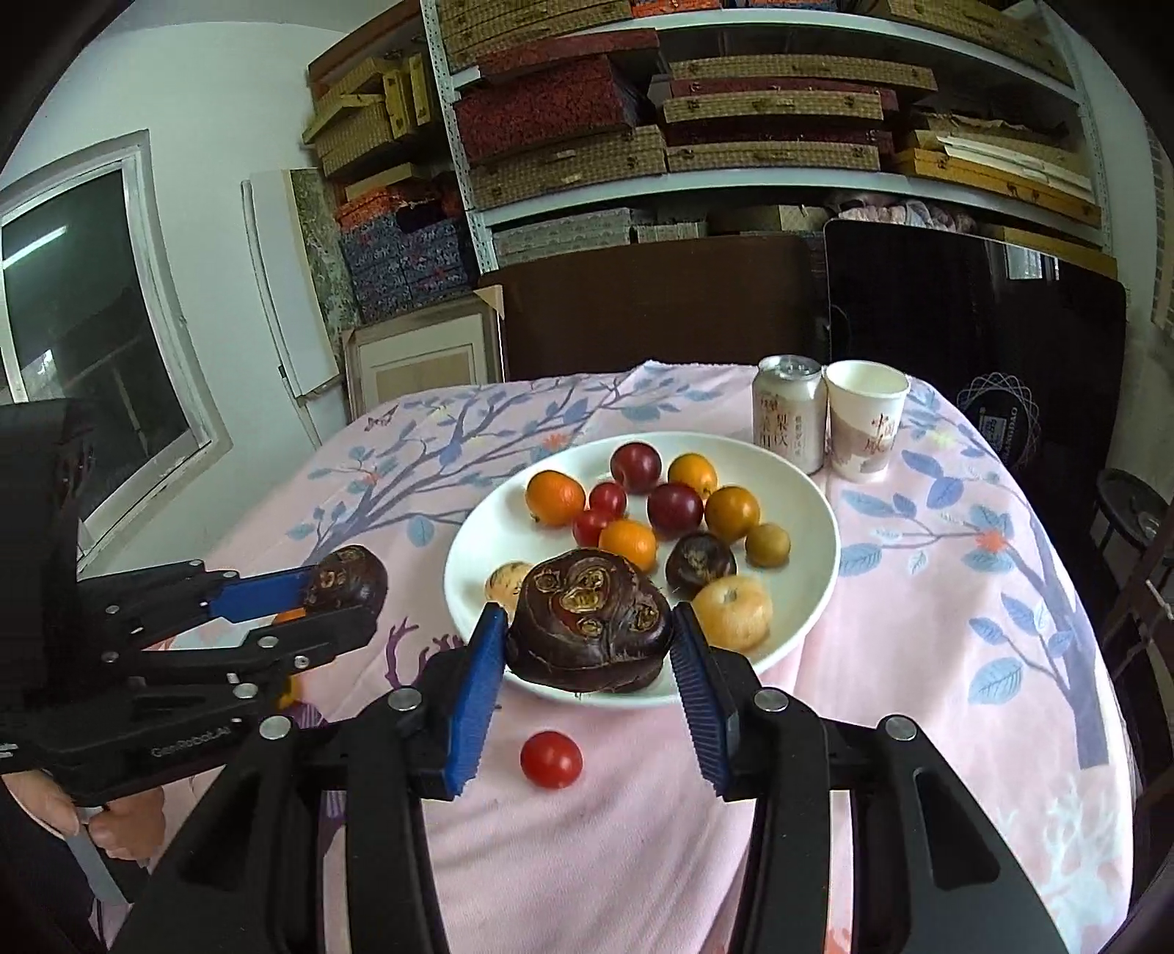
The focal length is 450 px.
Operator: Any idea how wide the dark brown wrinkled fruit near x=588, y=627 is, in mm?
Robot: ~40mm.
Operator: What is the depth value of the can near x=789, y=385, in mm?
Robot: ~311mm.
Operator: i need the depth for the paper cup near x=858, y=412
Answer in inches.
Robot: ~11.4in.
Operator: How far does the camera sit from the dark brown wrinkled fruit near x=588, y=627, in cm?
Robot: ~10.7cm.
